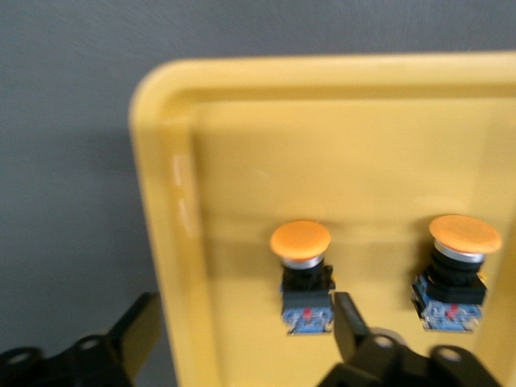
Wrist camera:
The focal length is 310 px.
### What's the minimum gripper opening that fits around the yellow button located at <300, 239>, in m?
0.038 m

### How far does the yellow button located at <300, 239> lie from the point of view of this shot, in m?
0.200 m

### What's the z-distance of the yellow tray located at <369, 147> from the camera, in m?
0.197 m

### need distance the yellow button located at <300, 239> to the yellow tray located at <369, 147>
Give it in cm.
7.3 cm

